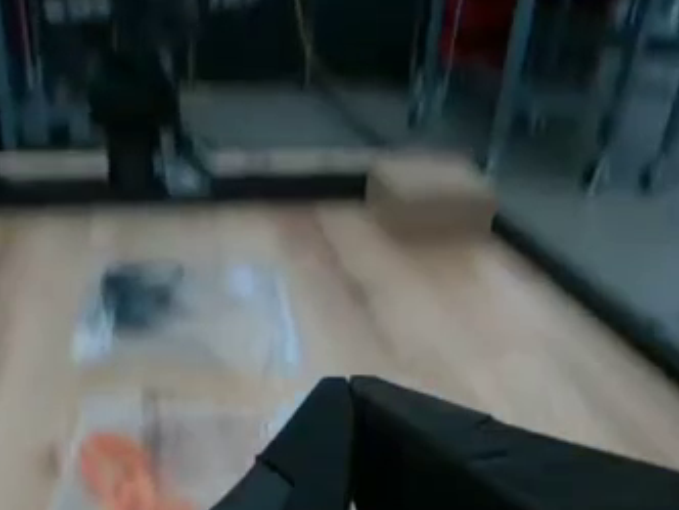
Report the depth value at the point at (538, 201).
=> Maybe 307.9 centimeters.
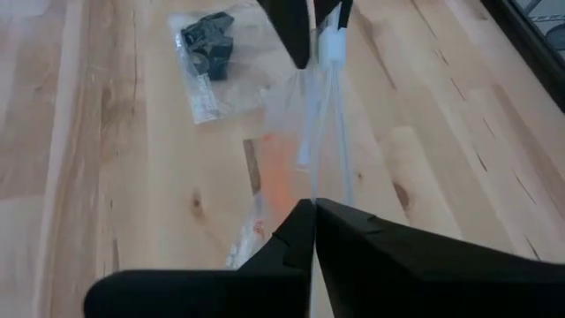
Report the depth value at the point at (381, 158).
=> Maybe 28.2 centimeters.
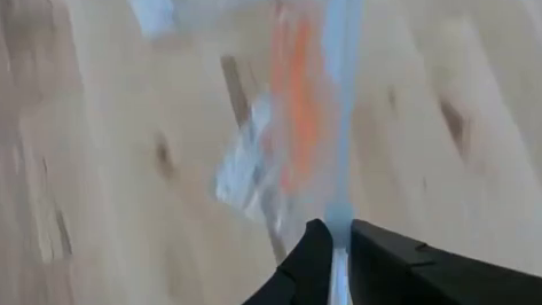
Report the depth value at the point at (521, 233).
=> Maybe 21.7 centimeters.
